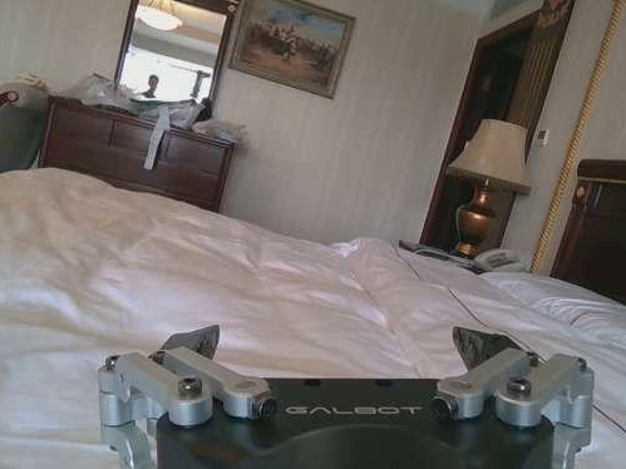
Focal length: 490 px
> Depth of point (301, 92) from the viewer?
Approx. 3.69 m
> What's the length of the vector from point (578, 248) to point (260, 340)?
Approx. 1.81 m
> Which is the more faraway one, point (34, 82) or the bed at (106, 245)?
Point (34, 82)
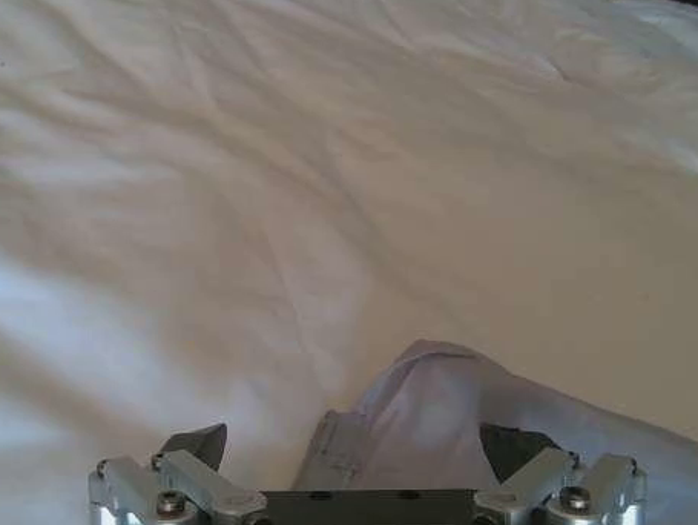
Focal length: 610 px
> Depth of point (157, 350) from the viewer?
Approx. 0.25 m
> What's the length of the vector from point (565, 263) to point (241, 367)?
Approx. 0.27 m
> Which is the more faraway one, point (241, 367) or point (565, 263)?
Point (565, 263)
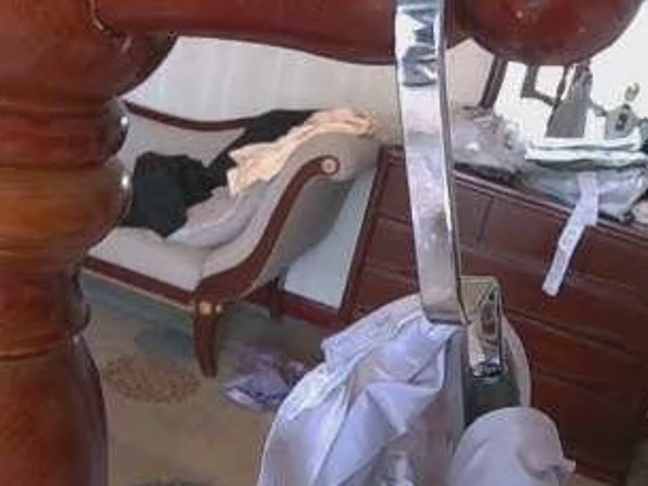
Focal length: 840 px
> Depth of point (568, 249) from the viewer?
Approx. 2.70 m
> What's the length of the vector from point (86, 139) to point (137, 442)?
Approx. 2.36 m
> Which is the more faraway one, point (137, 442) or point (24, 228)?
Point (137, 442)
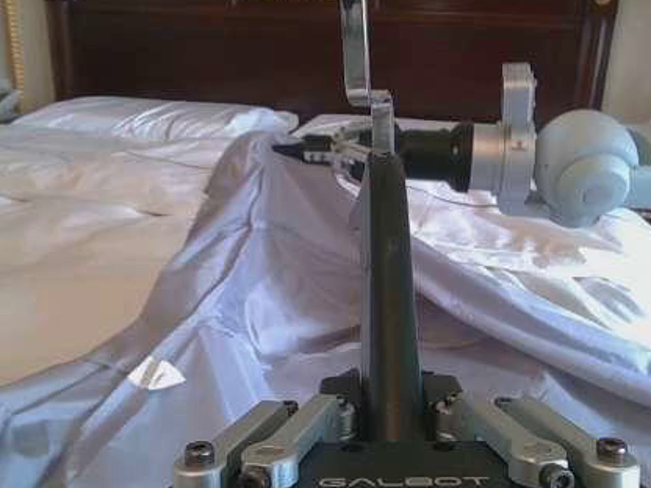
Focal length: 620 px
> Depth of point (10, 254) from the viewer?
Approx. 0.92 m
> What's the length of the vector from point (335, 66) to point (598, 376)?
Approx. 1.68 m
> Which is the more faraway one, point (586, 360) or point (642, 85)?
Point (642, 85)
